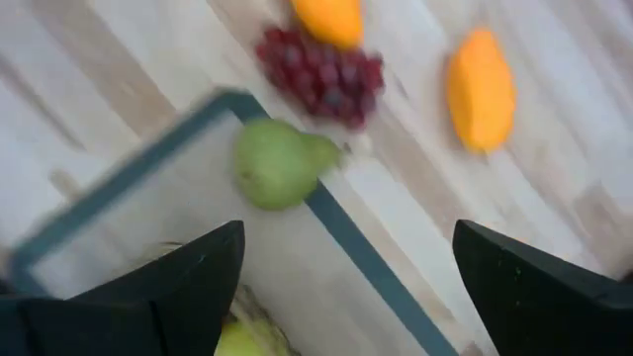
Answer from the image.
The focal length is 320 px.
Tell me how to nudge the arm so it's aiming right at the fruit seen at (480, 88). Round it. Answer: Move the gripper 0.14 m right and 0.03 m up.
Looking at the gripper, is the pear seen at (282, 156) off to its left or its right? Answer: left
Going 0.08 m along the direction the fingers point: short of the pear seen at (282, 156) still? Answer: Yes
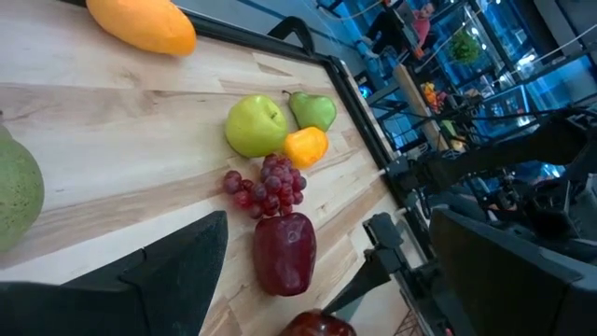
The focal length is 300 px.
Tell me how to nudge the arm so it's aiming right at the dark maroon apple seen at (284, 245). Round it. Answer: Move the gripper 0.03 m left and 0.12 m down.
Looking at the gripper, is the green apple seen at (256, 121) off to its left or its right? Answer: left
Going 0.12 m along the direction the fingers point: short of the green apple seen at (256, 121) still? Answer: Yes
